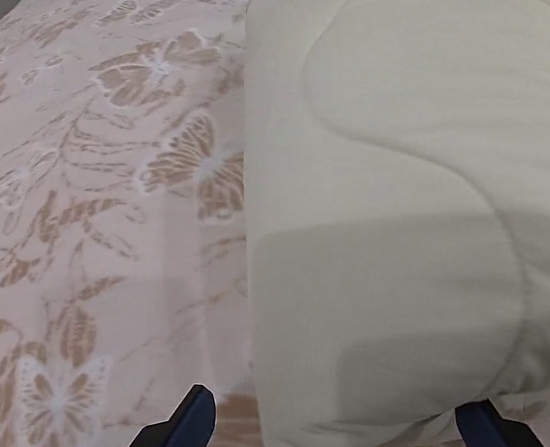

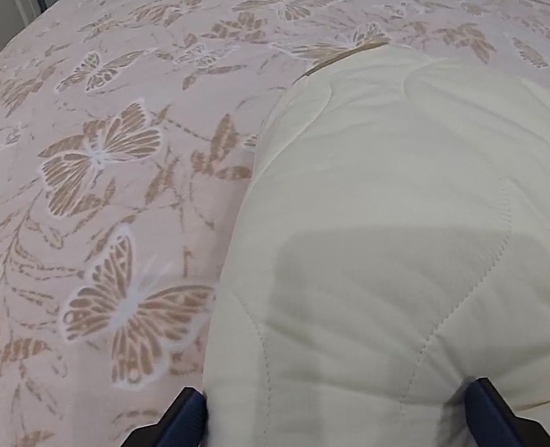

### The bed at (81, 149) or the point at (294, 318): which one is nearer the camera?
the point at (294, 318)

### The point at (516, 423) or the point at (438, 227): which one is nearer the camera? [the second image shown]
the point at (516, 423)

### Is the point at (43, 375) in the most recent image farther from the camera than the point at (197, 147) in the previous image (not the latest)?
no

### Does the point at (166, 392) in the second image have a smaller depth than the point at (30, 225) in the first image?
yes

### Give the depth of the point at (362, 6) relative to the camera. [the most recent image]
458mm

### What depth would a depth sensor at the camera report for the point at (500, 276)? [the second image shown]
100mm

